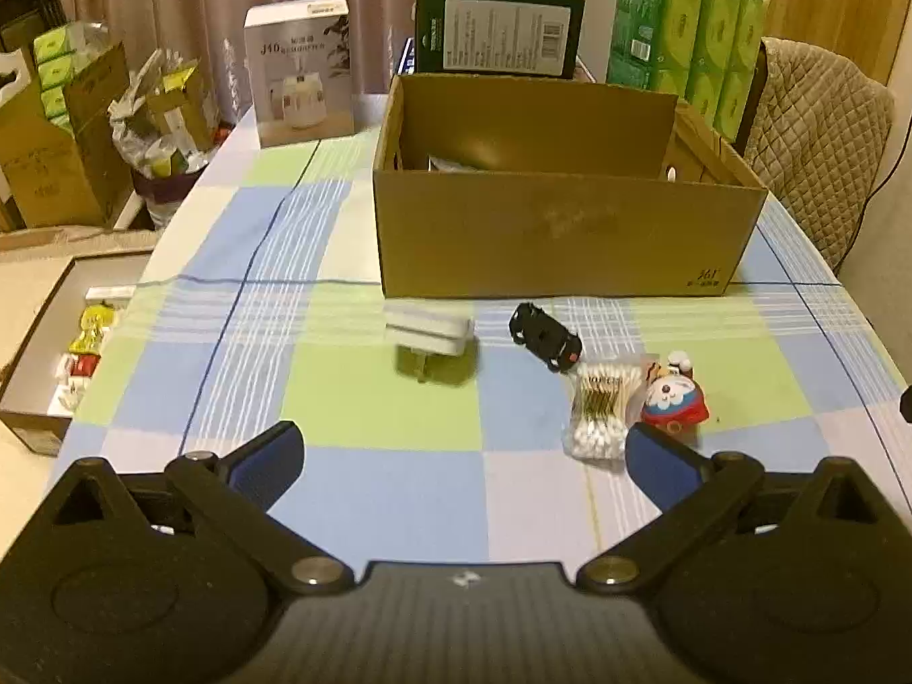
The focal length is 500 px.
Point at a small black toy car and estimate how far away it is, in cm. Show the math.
Pixel: (543, 337)
Edge pixels: (512, 314), (577, 363)
Size in the image = √((577 − 512)² + (363 − 314)²) = 81 px
Actual size ≈ 6.6 cm
Depth = focal length × actual size / size in the image = 500 × 6.6 / 81 = 40.7 cm
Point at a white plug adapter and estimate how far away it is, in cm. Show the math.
Pixel: (430, 337)
Edge pixels: (386, 331), (463, 353)
Size in the image = √((463 − 386)² + (353 − 331)²) = 80 px
Actual size ≈ 5.7 cm
Depth = focal length × actual size / size in the image = 500 × 5.7 / 80 = 35.6 cm
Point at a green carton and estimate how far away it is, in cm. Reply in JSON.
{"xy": [500, 23], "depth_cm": 53.0}
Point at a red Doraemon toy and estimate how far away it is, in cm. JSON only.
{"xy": [674, 399], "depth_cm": 31.9}
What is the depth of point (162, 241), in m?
0.48
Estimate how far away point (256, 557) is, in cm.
6.0
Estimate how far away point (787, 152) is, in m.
0.77
